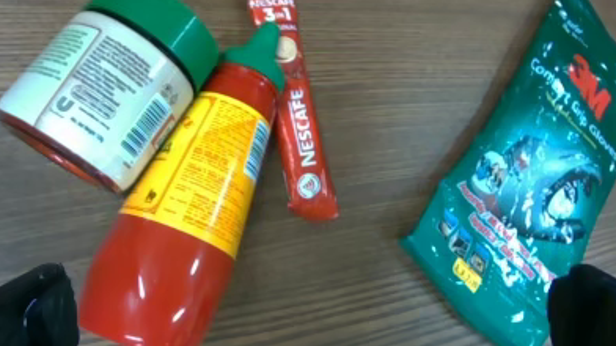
- If you measured the red sauce bottle with a tape, what would you get along its longest side?
A. 18 centimeters B. 4 centimeters C. 2 centimeters D. 8 centimeters
- A
- Hey, how wide's the red sauce bottle?
A. 5 centimeters B. 2 centimeters
- A
